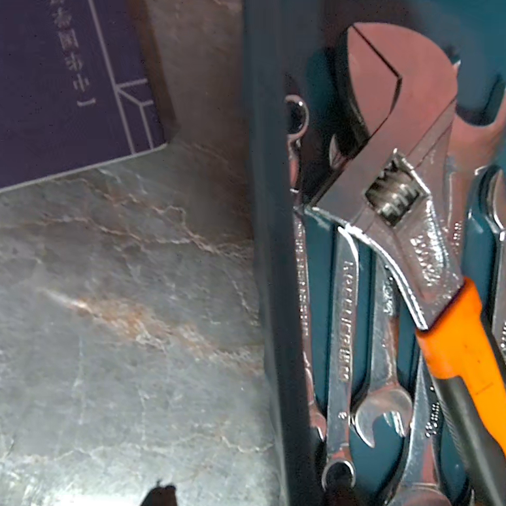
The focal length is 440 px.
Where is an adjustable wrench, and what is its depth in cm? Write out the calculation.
Pixel: (382, 198)
Edges: (353, 26), (461, 456)
Apparent size = √((461 - 353)² + (456 - 26)²) = 443 px
True size ≈ 14.0 cm
Depth = focal length · true size / apparent size = 440 · 14.0 / 443 = 13.9 cm
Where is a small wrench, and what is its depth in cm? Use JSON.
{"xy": [339, 465], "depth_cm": 15.8}
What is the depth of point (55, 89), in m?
0.12
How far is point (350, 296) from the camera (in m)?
0.15
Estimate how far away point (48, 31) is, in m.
0.12
